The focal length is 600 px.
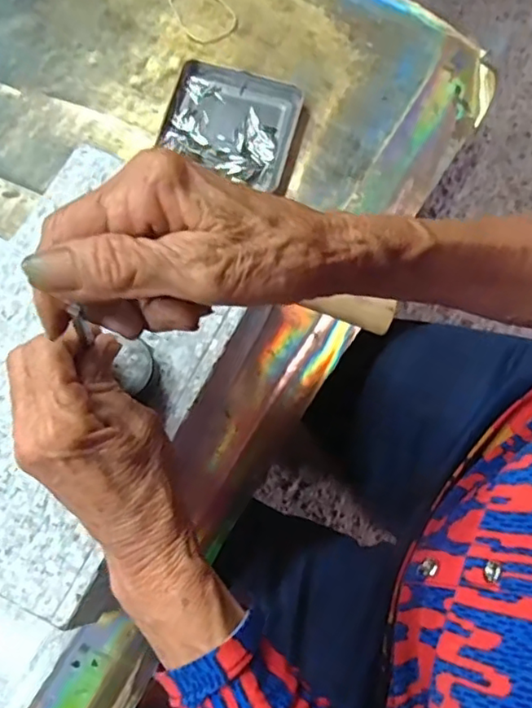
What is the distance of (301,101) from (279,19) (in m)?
0.08

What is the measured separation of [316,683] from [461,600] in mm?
116

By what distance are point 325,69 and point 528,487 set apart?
1.197 feet

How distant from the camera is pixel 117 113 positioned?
0.48m

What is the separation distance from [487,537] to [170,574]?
169 mm

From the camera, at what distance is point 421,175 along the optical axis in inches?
19.27

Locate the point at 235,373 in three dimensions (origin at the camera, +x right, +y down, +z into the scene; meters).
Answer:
(-0.020, 0.015, 0.410)

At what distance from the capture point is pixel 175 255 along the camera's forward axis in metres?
0.21

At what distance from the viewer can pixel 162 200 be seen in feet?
0.69

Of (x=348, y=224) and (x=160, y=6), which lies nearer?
(x=348, y=224)

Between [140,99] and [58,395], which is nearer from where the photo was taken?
[58,395]

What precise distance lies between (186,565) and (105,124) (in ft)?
1.15

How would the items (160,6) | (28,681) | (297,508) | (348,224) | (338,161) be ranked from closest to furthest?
(348,224) → (28,681) → (338,161) → (160,6) → (297,508)

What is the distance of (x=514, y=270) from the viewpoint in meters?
0.28

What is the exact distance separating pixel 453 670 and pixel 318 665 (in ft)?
0.38

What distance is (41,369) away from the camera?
0.25 meters

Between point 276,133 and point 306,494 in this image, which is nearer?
point 276,133

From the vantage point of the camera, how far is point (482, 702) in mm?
248

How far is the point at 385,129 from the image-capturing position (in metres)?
0.48

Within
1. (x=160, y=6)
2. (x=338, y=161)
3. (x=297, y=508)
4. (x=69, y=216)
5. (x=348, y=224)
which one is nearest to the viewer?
(x=69, y=216)

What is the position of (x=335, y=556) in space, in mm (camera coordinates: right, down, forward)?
(54, 157, 450)

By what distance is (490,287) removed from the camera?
0.945ft

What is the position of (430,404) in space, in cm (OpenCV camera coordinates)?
(13.4, 4.3, 48.4)
